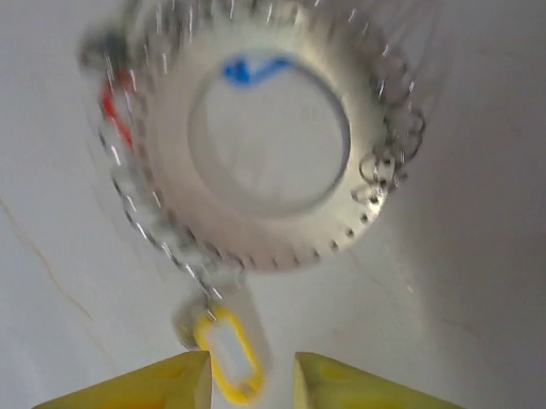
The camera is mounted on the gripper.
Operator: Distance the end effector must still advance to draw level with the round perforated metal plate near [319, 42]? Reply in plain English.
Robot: For the fingertips to be even with the round perforated metal plate, the arm must advance 181 mm.
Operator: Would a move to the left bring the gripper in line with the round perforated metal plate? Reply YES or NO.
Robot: NO.
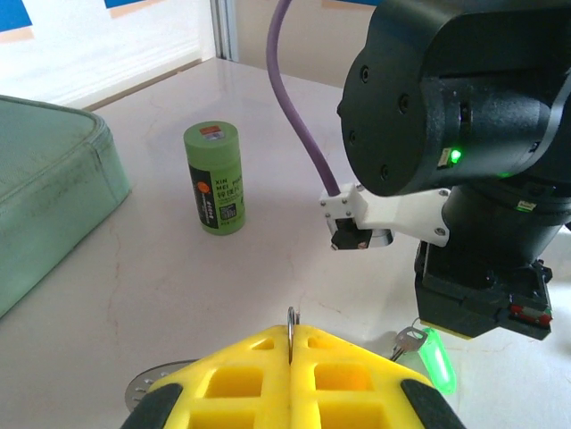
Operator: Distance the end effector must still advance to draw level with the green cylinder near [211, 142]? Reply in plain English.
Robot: For the fingertips to be even with the green cylinder near [211, 142], the arm must advance 236 mm.
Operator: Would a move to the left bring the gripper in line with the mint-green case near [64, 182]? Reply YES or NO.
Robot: YES.
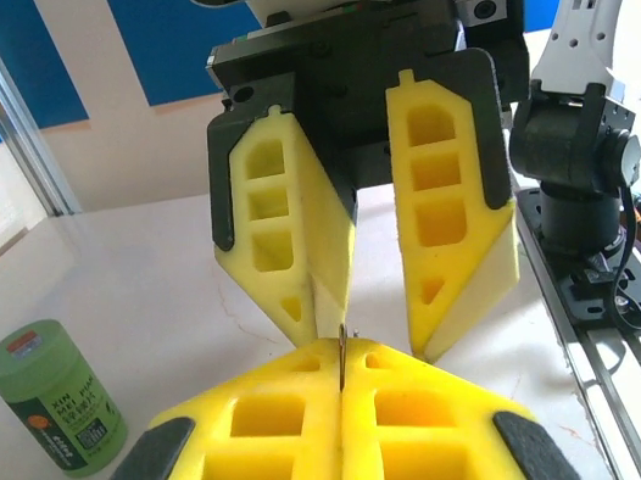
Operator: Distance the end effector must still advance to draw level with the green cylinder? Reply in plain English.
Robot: For the fingertips to be even with the green cylinder, the arm must advance 150 mm.
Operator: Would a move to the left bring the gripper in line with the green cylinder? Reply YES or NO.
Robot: YES.
